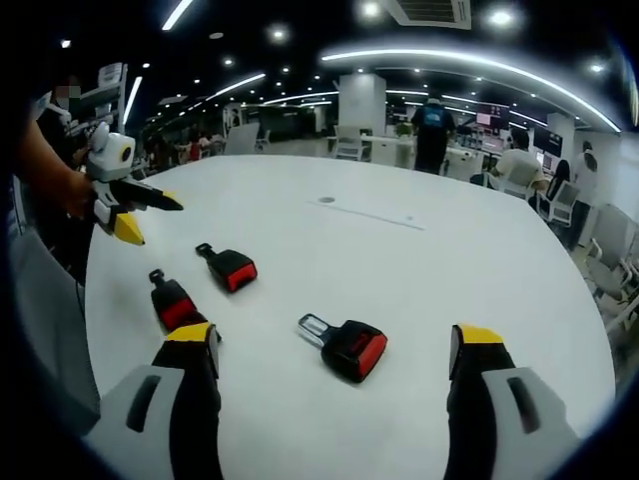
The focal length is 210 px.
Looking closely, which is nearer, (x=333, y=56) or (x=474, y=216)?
(x=474, y=216)

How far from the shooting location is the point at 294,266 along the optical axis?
0.320 m

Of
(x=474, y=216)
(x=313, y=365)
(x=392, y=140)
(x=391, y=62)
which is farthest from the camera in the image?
(x=391, y=62)

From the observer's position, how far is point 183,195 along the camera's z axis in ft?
2.218

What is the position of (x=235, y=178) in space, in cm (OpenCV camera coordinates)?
(-39.9, -26.1, 84.9)

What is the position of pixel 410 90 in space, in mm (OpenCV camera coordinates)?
(2269, -3919, 4304)

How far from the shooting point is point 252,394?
0.475 feet

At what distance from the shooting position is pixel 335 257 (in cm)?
34.3

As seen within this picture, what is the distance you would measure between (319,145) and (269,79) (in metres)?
2.623

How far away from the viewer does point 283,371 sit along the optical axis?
0.171 m

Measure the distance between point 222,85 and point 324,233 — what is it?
21.100 ft

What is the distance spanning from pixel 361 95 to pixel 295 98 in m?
2.082

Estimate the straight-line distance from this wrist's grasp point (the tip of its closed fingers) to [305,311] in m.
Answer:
0.123

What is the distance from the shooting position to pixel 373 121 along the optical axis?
14.670ft

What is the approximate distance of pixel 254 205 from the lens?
55.2 centimetres

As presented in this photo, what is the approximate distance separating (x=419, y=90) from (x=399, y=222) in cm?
585.6

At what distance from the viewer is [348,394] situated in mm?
150

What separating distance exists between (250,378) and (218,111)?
675.7 centimetres

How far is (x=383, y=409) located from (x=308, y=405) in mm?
66

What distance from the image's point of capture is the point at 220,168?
1.093 m

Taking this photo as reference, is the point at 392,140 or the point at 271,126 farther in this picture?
the point at 271,126

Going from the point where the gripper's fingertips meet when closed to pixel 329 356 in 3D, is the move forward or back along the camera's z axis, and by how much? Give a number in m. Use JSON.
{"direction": "forward", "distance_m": 0.045}

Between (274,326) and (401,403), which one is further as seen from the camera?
(274,326)

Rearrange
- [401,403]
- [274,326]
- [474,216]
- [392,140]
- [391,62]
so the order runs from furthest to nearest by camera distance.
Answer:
1. [391,62]
2. [392,140]
3. [474,216]
4. [274,326]
5. [401,403]

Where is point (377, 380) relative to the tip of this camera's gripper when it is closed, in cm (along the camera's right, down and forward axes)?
(4.5, 7.1, 3.5)

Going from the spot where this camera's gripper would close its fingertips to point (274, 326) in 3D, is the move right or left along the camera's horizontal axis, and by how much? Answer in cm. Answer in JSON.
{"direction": "left", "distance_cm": 6.2}

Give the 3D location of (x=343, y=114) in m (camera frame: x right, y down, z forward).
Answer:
(0.462, -3.110, 4.697)
